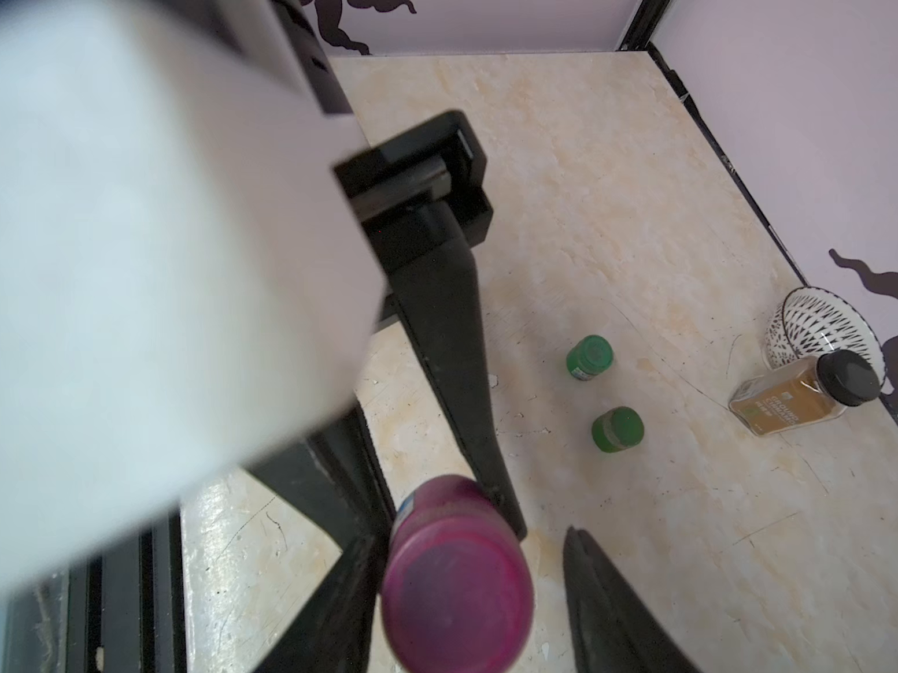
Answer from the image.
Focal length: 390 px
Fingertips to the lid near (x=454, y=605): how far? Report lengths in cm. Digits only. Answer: 1.4
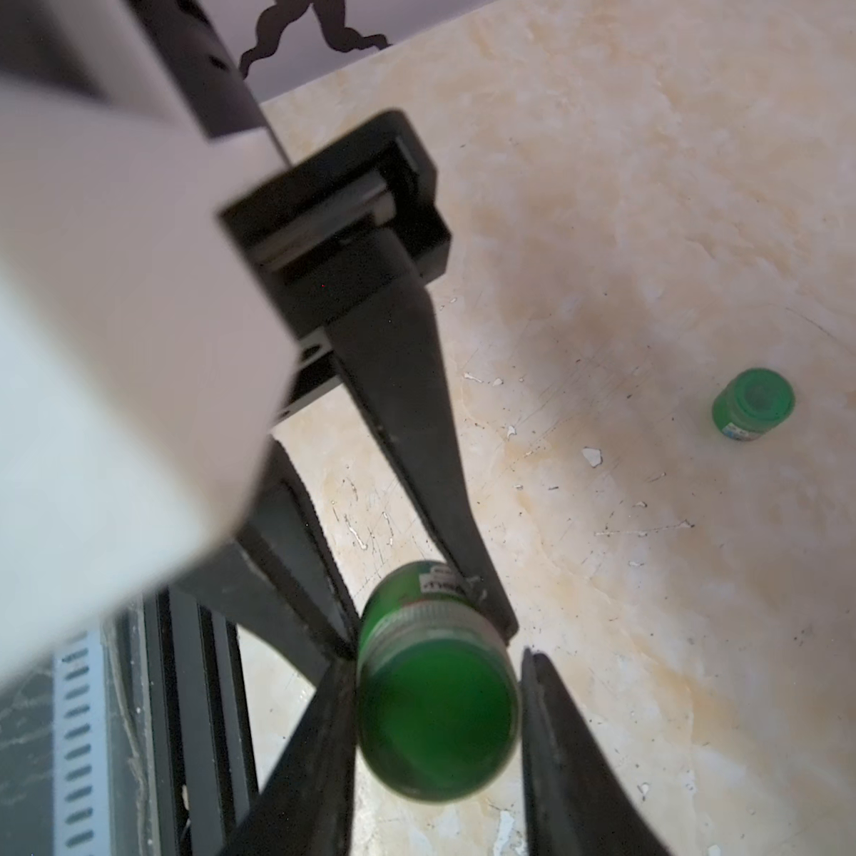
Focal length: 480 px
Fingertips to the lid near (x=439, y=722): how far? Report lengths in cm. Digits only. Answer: 0.6
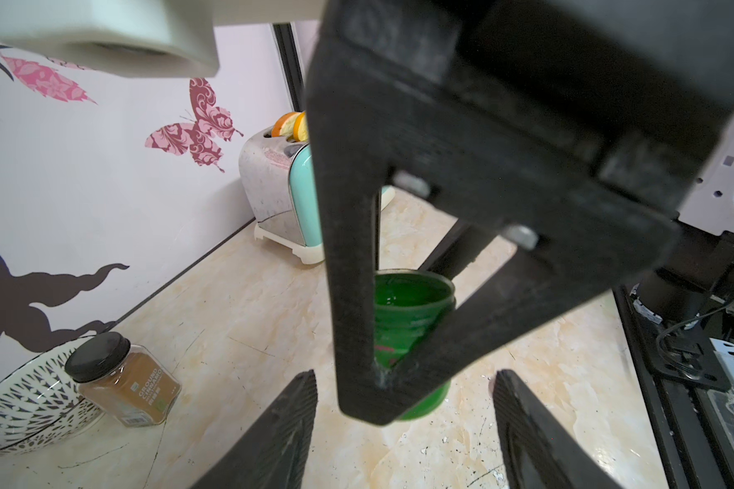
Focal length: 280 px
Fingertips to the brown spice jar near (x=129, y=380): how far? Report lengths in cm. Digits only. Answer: 33.9
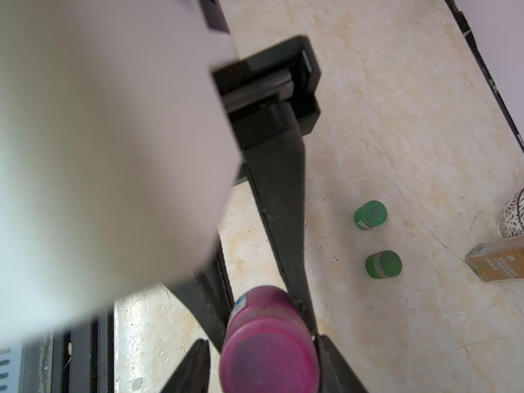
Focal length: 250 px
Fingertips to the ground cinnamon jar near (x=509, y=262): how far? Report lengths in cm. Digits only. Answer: 39.1
